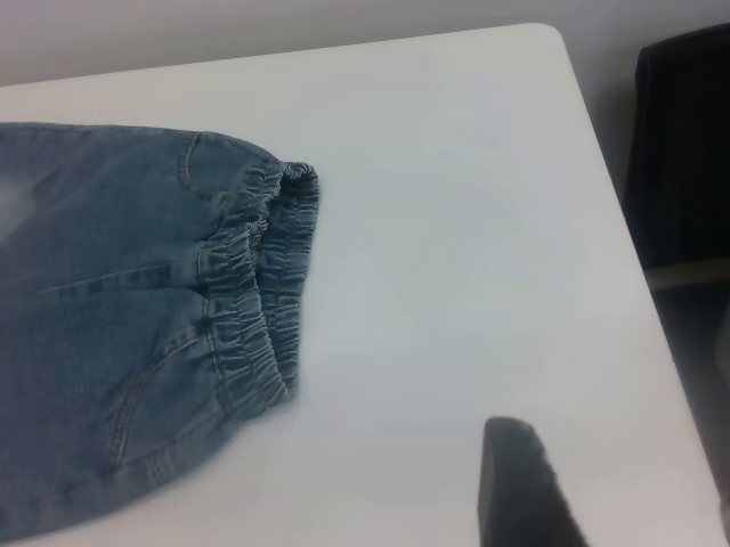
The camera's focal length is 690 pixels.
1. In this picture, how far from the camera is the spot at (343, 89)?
63.5 cm
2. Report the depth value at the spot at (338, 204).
56.1 cm
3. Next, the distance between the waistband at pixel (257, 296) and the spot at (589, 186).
26.9 cm
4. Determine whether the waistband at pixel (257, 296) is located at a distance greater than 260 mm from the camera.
Yes
